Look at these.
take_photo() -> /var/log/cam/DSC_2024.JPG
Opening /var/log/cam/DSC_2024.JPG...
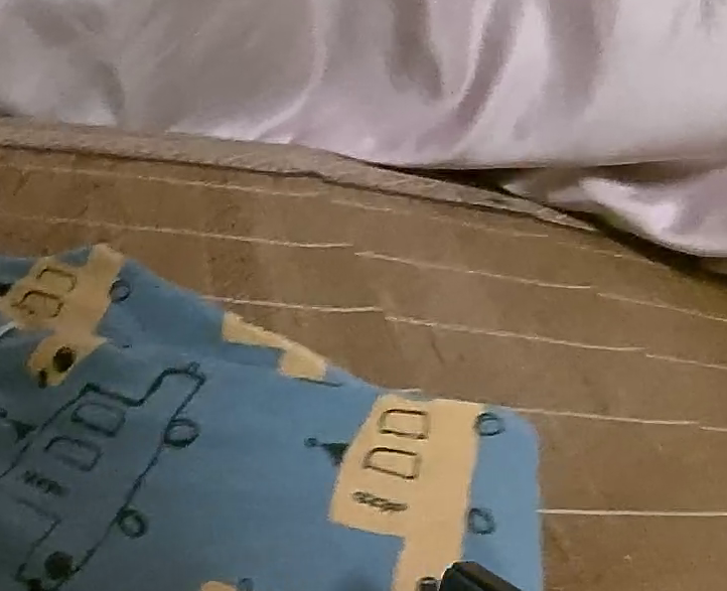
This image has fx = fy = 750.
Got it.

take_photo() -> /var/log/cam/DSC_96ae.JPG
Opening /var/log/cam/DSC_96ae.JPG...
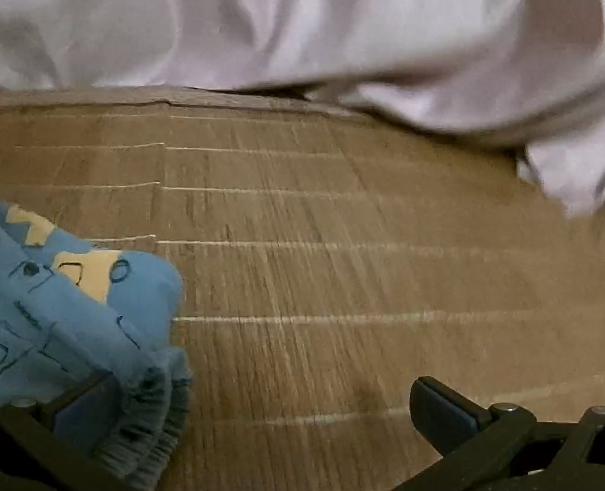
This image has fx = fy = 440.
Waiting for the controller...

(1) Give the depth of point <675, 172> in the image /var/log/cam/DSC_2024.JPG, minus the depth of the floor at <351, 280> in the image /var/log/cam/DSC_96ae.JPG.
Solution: 9.9 in
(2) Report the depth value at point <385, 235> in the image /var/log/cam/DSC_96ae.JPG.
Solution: approx. 11.4 in
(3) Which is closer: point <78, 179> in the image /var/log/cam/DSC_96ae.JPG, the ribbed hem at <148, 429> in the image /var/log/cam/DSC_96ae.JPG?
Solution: the ribbed hem at <148, 429> in the image /var/log/cam/DSC_96ae.JPG
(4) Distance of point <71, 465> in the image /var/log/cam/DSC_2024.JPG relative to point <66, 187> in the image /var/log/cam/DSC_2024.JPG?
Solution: approx. 8.9 in
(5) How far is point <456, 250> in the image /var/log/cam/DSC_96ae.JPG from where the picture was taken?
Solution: approx. 11.6 in
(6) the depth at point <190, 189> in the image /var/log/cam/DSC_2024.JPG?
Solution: approx. 16.2 in
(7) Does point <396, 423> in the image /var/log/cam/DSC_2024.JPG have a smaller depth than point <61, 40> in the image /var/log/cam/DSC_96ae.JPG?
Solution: yes
